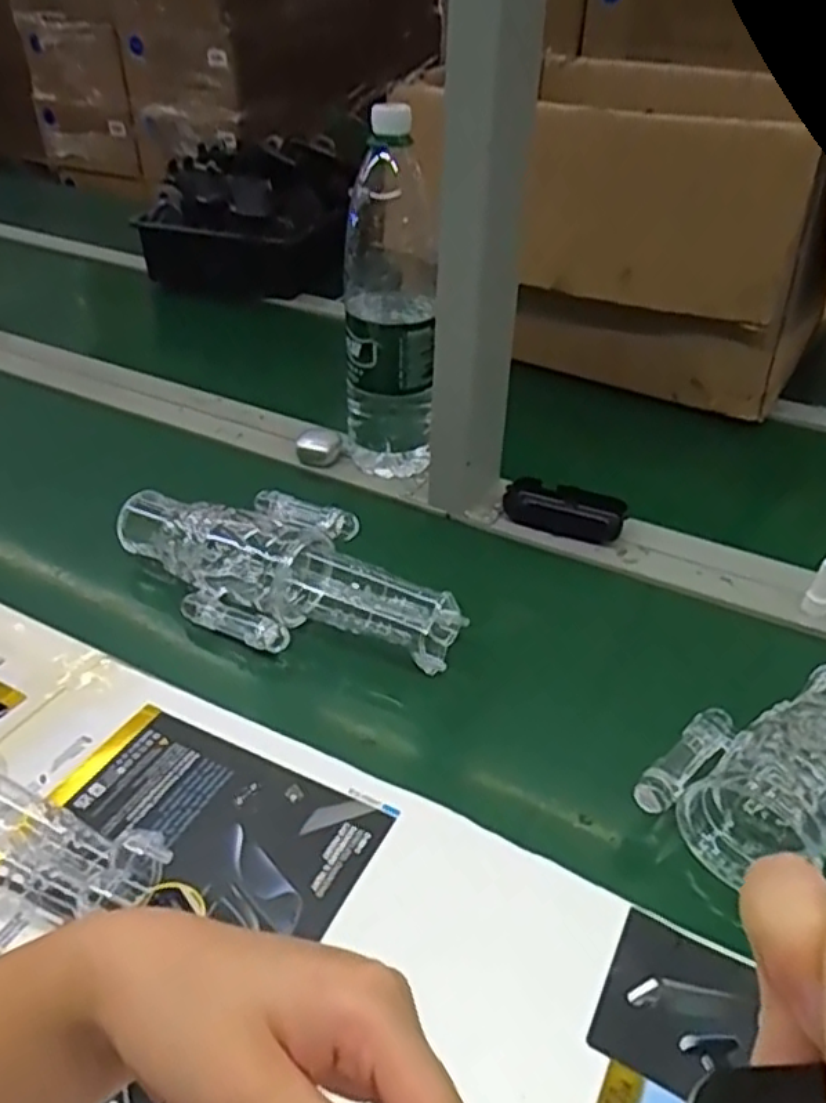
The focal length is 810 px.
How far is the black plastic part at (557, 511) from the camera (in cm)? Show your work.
Opposite edges: (503, 497), (623, 524)
Real span ≈ 11.6 cm
Apparent span = √((623 − 503)² + (524 − 497)²) = 123 px
Depth = focal length × real span ÷ apparent span = 810 × 11.6 ÷ 123 = 76.4 cm
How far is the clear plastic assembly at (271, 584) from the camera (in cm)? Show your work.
Opposite edges: (116, 532), (457, 640)
Real span ≈ 28.3 cm
Apparent span = √((457 − 116)² + (640 − 532)²) = 358 px
Depth = focal length × real span ÷ apparent span = 810 × 28.3 ÷ 358 = 64.0 cm
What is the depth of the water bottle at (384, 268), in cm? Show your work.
Opposite edges: (391, 102), (388, 479)
Real span ≈ 34.1 cm
Apparent span = √((391 − 388)² + (479 − 102)²) = 377 px
Depth = focal length × real span ÷ apparent span = 810 × 34.1 ÷ 377 = 73.3 cm
